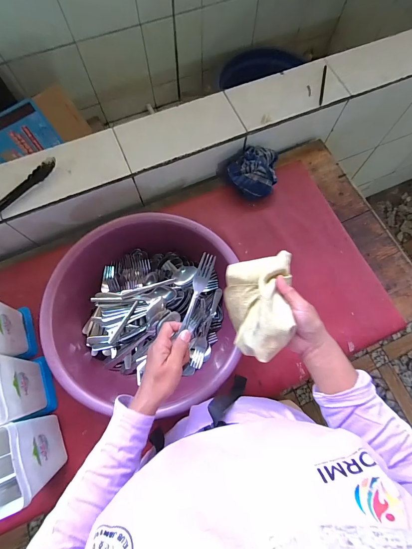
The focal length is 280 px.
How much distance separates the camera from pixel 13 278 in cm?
70.7

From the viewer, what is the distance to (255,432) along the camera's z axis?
0.316 metres

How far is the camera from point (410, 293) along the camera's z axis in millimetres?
680

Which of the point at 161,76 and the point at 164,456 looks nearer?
the point at 164,456

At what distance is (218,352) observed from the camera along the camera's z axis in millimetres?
593

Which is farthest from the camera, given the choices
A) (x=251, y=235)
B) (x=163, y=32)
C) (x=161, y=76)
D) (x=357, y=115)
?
(x=161, y=76)

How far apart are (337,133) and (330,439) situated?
115.2 centimetres

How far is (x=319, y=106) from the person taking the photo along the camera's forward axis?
716 mm

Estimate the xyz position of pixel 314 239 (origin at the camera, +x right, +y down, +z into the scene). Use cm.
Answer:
(27.5, -8.9, 70.2)

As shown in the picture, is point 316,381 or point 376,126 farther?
point 376,126

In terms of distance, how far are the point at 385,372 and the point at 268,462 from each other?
1.321 m

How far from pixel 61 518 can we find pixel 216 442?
19.0cm

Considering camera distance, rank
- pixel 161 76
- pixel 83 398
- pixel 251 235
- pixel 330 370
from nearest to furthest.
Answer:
pixel 330 370 → pixel 83 398 → pixel 251 235 → pixel 161 76

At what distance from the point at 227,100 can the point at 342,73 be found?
1.101 feet

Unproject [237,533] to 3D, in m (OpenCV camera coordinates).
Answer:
(0.024, 0.200, 0.215)

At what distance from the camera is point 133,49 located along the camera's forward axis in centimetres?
136.1

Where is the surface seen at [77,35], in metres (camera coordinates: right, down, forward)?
(-0.564, -1.046, 1.218)

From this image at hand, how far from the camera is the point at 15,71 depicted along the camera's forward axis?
122.3 cm

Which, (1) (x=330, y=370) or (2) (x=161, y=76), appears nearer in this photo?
(1) (x=330, y=370)

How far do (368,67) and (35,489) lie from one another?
47.19 inches

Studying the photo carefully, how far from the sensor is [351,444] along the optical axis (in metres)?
0.264

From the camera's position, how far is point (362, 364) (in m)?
1.284

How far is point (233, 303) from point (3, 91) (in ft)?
4.996
